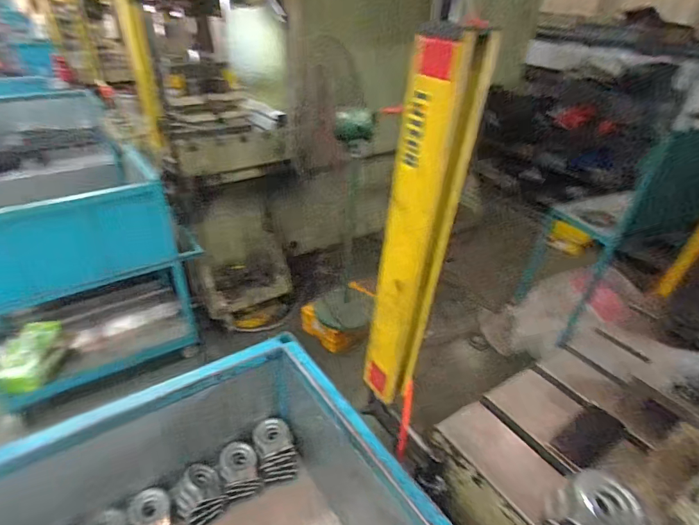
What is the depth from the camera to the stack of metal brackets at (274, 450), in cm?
112.8
